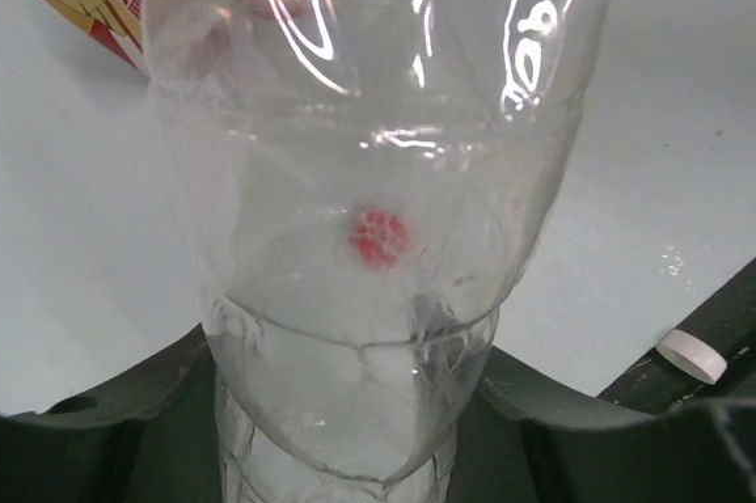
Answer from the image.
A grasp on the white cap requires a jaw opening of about 1.7 cm.
